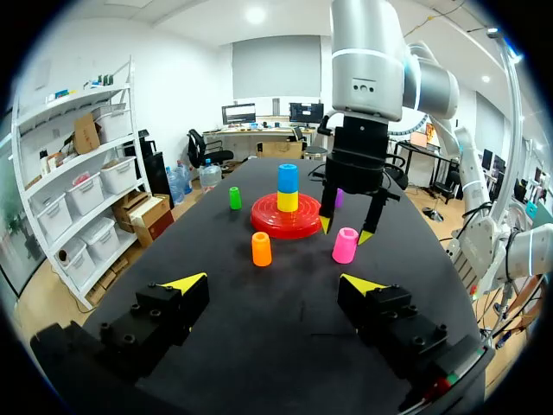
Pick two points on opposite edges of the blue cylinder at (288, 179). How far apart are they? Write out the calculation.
True size ≈ 6.0 cm
Edges: (288, 164), (288, 193)
Apparent size = 193 - 164 = 29 px
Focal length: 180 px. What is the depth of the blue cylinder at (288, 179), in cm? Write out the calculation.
Depth = focal length · true size / apparent size = 180 · 6.0 / 29 = 37.2 cm
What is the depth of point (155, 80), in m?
1.513
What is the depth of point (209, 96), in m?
2.655
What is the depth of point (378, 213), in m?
0.235
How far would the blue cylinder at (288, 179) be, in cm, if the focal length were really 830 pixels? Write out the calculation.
Depth = focal length · true size / apparent size = 830 · 6.0 / 29 = 171.7 cm
